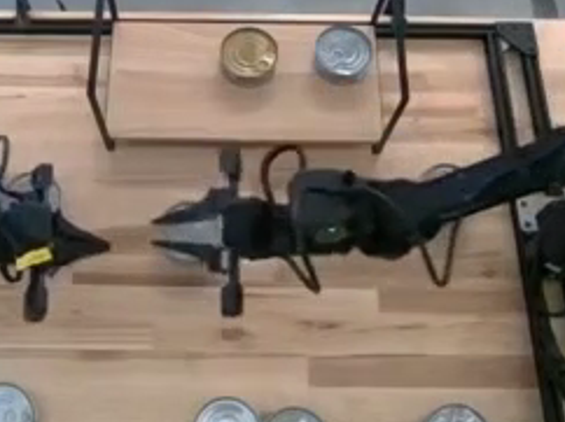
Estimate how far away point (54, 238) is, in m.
0.890
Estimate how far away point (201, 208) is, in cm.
79.2
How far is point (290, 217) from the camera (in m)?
0.772
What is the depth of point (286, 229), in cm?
76.9
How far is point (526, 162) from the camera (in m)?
0.695
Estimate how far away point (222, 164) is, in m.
0.790
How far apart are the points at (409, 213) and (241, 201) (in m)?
0.173
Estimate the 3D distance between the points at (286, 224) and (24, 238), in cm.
27.6
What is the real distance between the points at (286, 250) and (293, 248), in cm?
0.8
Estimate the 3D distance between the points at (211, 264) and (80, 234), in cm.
19.4
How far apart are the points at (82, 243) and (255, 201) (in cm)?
25.9
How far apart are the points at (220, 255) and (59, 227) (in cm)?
20.0
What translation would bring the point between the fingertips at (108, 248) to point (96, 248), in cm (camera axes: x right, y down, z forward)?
-1.2, -0.2, -1.4
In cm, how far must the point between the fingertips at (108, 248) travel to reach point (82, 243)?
3.2
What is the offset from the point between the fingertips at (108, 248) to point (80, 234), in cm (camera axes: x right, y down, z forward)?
-3.1, -1.9, -1.9
